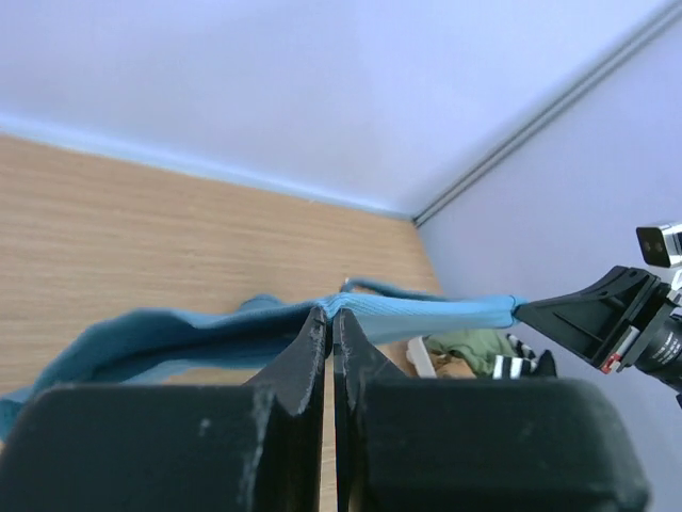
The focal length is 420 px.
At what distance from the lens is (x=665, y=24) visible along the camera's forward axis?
2.439 ft

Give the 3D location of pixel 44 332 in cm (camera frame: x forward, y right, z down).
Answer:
(47.2, -34.0, 8.4)

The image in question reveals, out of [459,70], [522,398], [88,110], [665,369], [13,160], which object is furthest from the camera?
[459,70]

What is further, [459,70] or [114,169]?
[459,70]

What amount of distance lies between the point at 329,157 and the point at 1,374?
2.029ft

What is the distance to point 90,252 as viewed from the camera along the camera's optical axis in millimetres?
551

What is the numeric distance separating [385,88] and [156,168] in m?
0.413

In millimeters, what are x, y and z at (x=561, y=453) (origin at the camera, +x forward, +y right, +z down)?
(30, 16, 14)

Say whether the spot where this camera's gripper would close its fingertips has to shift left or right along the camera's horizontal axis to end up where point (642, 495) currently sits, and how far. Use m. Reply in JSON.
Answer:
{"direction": "right", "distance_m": 0.024}

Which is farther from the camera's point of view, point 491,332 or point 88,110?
point 491,332

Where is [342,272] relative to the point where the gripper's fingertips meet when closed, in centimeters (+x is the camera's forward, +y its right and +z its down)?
(68.4, 0.4, 1.0)

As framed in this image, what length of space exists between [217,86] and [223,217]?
21.0 cm

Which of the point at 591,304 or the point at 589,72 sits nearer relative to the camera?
the point at 591,304

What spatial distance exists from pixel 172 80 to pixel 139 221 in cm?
21.1

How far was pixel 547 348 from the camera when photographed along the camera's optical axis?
86.6 centimetres

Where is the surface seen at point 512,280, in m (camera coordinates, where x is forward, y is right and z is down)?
(0.937, 0.382, 0.049)

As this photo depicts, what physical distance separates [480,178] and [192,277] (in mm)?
718

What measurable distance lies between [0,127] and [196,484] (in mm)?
737

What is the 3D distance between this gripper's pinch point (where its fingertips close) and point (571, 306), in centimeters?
34.7

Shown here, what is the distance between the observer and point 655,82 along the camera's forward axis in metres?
0.748

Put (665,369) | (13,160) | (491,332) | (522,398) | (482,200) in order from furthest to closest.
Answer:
(482,200) → (491,332) → (13,160) → (665,369) → (522,398)

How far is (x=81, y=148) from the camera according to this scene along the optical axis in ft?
2.057

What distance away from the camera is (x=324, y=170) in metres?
0.868

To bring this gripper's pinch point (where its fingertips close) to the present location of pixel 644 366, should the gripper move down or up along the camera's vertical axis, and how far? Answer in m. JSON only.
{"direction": "down", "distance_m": 0.085}

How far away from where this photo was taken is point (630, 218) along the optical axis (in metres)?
0.768

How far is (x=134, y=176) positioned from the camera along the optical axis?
65.7cm

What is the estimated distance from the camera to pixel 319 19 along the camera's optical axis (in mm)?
589
